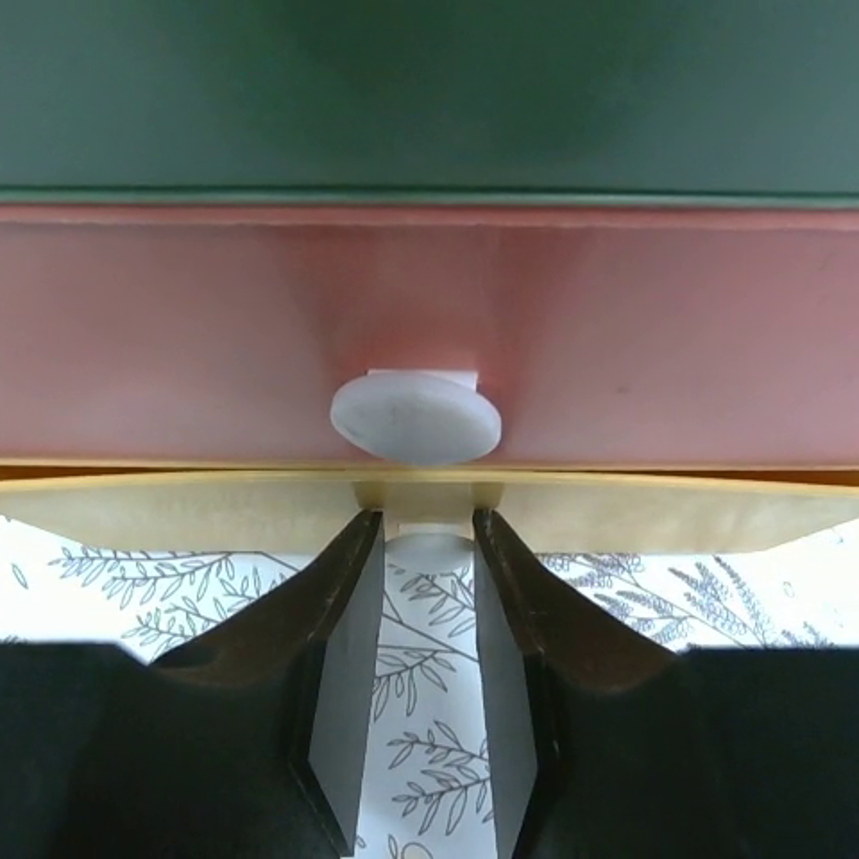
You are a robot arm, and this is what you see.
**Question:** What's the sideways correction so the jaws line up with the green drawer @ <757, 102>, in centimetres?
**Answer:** 2.9 to the right

